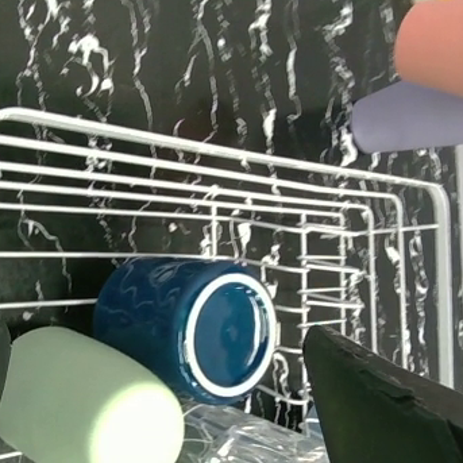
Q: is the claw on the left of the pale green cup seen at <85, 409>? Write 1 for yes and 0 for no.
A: 0
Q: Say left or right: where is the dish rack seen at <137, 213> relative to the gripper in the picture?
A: Left.
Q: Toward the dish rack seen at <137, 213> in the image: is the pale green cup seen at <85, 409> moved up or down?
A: Up.
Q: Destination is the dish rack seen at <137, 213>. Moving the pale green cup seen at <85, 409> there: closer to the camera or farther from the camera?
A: Farther.
